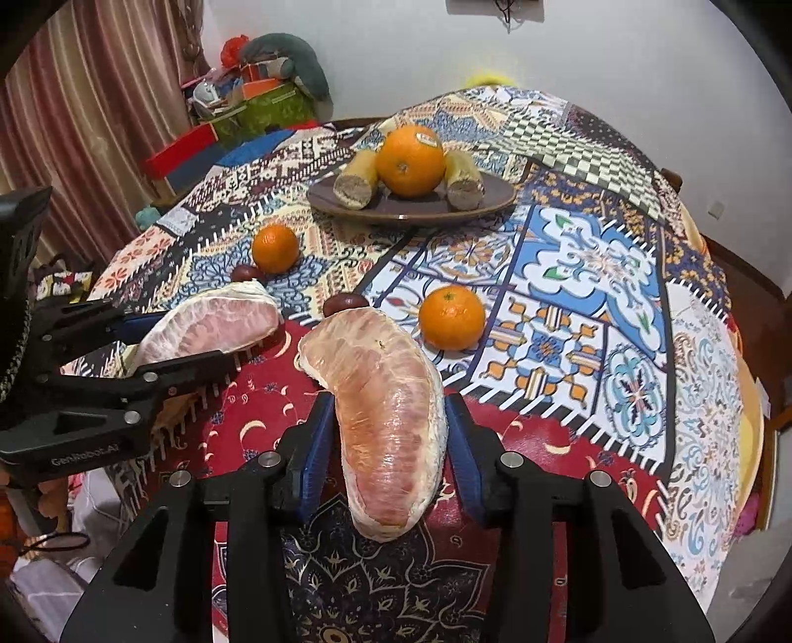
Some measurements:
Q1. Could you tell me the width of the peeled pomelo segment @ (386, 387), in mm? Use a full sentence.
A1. The physical width of the peeled pomelo segment @ (386, 387) comes out to 39 mm.

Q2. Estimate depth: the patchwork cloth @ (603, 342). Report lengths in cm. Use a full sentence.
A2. In camera coordinates, the patchwork cloth @ (603, 342) has a depth of 13.9 cm.

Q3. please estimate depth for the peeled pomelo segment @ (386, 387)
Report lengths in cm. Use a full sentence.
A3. The peeled pomelo segment @ (386, 387) sits 11.0 cm from the camera.

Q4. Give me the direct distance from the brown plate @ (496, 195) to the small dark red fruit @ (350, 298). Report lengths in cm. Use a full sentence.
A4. Taking depth into account, the brown plate @ (496, 195) and the small dark red fruit @ (350, 298) are 16.8 cm apart.

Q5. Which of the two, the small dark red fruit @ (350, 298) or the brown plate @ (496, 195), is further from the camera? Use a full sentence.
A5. Seen from the camera, of the small dark red fruit @ (350, 298) and the brown plate @ (496, 195) the further one is the brown plate.

